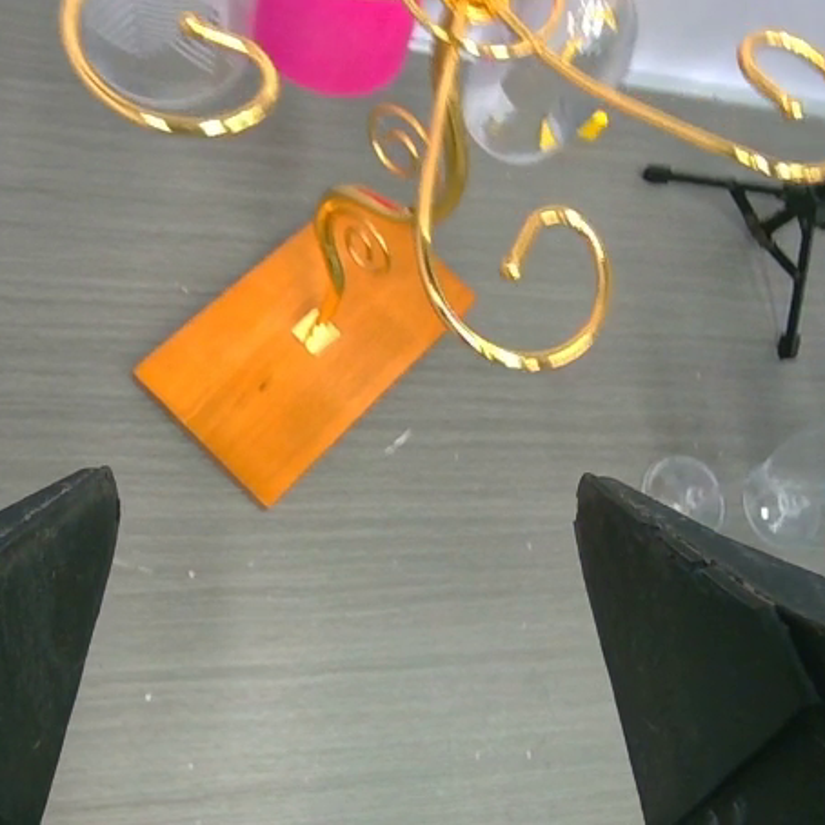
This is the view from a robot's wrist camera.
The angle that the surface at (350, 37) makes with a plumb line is 6 deg.
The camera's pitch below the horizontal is 66 deg.
